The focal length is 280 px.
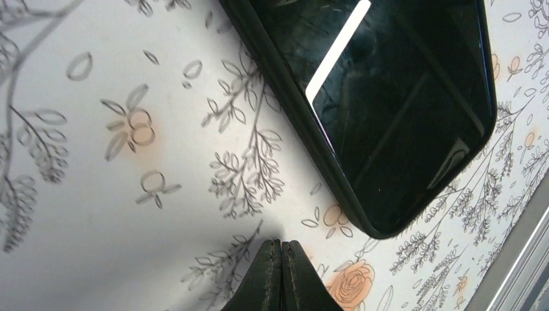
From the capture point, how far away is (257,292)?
5.9cm

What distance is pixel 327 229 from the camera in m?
0.107

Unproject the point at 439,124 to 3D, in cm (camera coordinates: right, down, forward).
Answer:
(6.3, -1.2, 10.7)

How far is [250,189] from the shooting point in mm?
87

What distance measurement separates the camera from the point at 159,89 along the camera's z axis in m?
0.068

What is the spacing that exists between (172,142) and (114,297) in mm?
46

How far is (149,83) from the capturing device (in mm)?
66

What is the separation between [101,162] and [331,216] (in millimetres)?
77

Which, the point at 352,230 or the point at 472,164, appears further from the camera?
the point at 472,164

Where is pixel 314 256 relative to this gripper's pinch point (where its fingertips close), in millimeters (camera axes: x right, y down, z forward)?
(13, 5, 12)

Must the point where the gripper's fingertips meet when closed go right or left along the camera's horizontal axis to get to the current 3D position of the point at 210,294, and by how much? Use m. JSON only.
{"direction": "left", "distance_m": 0.023}

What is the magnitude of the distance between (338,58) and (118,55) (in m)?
0.057

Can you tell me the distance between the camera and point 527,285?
8.58 inches

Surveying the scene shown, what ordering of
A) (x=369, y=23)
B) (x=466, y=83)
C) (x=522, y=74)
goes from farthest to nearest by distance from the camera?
(x=522, y=74) > (x=466, y=83) > (x=369, y=23)

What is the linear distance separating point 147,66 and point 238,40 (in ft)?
0.078

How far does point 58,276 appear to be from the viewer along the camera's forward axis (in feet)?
0.226

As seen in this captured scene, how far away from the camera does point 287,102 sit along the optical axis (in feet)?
0.263

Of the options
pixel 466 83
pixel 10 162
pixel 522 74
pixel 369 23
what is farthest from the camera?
pixel 522 74

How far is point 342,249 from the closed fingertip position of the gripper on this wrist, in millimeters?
32

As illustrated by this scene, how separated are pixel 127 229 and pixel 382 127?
0.272ft

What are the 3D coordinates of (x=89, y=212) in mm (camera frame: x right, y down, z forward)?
(-46, 14, 68)

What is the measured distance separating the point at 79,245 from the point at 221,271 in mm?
40

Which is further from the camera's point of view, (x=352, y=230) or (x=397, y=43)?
(x=352, y=230)

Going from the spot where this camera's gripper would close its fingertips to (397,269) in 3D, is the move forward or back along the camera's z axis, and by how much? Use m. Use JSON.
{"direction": "forward", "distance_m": 0.041}

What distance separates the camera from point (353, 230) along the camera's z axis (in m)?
0.113

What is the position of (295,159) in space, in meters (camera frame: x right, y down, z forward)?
(0.006, 0.001, 0.091)

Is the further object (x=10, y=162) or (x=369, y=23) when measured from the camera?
(x=369, y=23)
